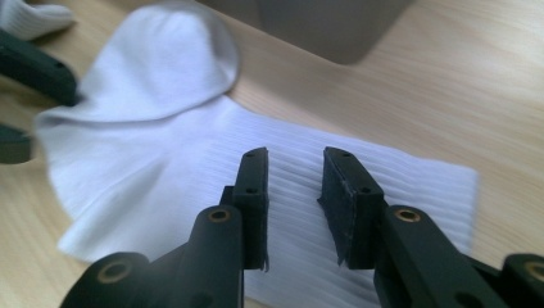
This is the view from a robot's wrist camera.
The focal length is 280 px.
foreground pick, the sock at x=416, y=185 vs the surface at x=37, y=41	the sock at x=416, y=185
